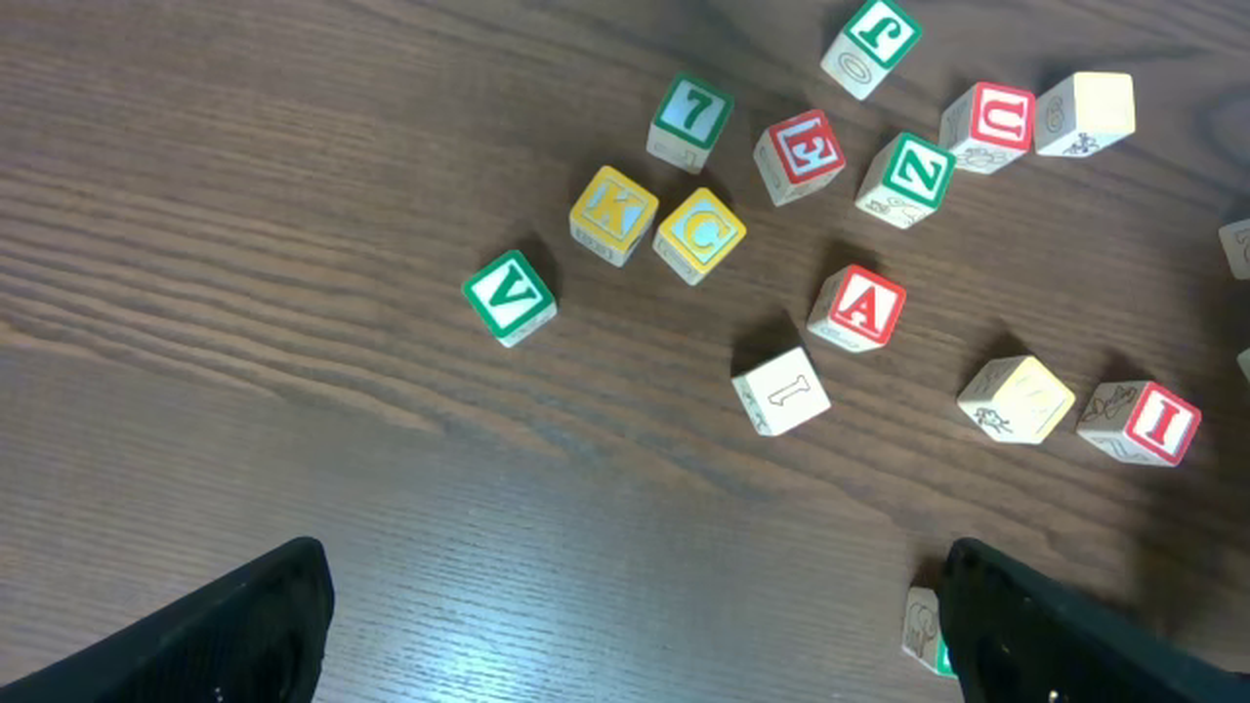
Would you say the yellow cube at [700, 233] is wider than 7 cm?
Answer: Nope
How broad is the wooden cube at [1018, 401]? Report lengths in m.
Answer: ~0.040 m
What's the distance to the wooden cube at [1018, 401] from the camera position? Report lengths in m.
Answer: ~0.285 m
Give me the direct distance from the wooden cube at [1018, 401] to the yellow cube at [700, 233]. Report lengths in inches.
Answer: ~6.4 in
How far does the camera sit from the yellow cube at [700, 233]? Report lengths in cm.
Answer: ~28.3 cm
